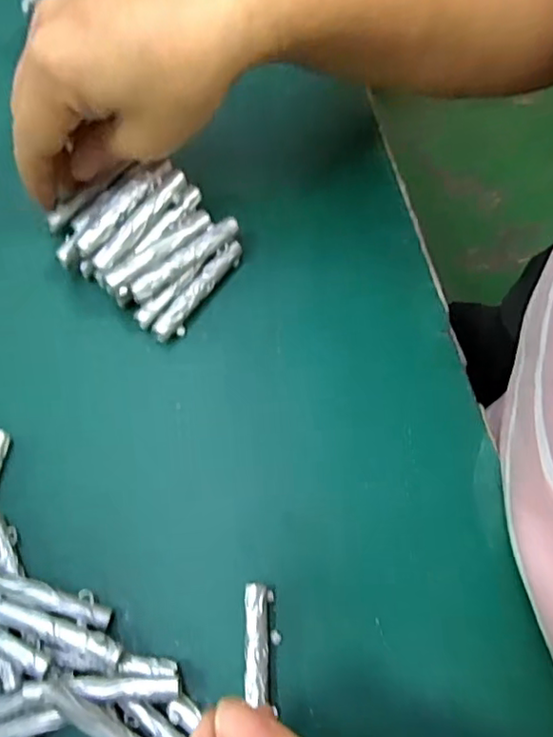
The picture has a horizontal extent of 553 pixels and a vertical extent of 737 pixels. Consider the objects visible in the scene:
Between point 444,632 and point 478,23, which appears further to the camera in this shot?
point 478,23

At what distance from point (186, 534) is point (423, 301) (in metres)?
0.163

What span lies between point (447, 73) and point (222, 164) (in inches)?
4.58

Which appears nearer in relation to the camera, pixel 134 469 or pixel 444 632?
pixel 444 632

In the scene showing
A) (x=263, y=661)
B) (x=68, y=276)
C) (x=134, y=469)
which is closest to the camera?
(x=263, y=661)

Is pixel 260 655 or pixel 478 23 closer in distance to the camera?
pixel 260 655

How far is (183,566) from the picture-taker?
25.1 centimetres

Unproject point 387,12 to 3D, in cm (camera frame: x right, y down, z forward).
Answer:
(4.4, -13.8, 27.3)

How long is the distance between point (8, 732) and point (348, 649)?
5.61 inches

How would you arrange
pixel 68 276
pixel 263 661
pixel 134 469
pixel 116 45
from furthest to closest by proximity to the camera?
pixel 68 276
pixel 134 469
pixel 116 45
pixel 263 661

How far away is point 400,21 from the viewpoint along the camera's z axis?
0.277m

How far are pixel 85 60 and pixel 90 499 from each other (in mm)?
177

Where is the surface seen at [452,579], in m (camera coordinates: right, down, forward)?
(0.075, 0.093, 0.243)

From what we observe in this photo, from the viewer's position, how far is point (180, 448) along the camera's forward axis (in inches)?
11.04

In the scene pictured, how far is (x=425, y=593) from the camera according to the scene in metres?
0.241

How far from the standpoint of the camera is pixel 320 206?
335 mm

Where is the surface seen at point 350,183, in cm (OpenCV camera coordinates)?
(3.9, -9.2, 33.8)

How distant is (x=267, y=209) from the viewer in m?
0.331

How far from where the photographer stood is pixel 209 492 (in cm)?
27.1

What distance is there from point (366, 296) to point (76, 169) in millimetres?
156

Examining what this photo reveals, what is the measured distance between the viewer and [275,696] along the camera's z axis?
0.223 meters

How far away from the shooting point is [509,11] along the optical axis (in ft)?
0.954

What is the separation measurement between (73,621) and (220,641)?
61 mm
